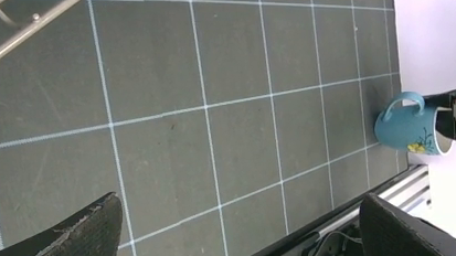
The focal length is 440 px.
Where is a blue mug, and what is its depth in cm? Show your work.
Position in the image: (404, 127)
Edge pixels: (409, 152), (421, 95)
Size in the image = √((421 − 409)² + (152 − 95)²) = 58 px
Physical size ≈ 9.0 cm
Distance from the camera = focal length × physical size ÷ size in the image = 440 × 9.0 ÷ 58 = 68.3 cm
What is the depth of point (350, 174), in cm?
65.8
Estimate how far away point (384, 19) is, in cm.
72.8
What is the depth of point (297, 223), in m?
0.568
